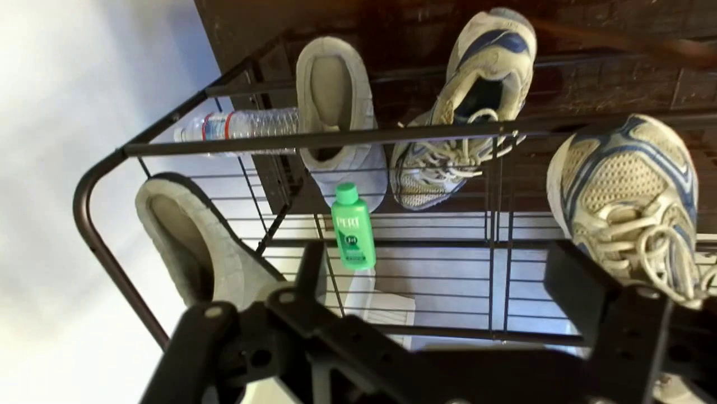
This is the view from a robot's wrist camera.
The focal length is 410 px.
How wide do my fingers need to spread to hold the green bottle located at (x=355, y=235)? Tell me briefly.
0.039 m

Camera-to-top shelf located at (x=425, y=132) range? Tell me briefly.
0.367 m, roughly.

